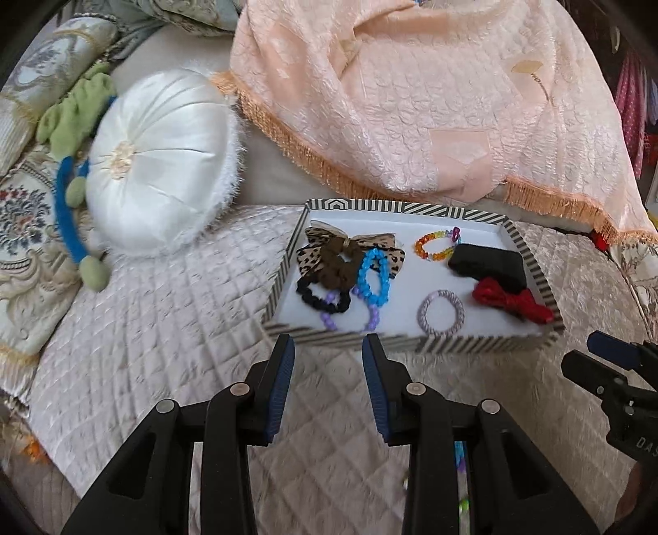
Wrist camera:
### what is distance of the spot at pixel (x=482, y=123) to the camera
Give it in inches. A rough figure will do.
Looks like 12 in.

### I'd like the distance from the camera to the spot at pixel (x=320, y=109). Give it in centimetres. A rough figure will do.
Depth: 32 cm.

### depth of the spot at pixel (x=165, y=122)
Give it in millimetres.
Roughly 282 mm.

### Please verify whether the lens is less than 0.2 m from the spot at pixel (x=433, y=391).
yes

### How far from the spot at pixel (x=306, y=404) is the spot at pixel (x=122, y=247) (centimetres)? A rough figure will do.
Just about 43 cm.

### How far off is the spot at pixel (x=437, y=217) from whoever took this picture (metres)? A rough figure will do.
0.36 m, roughly.

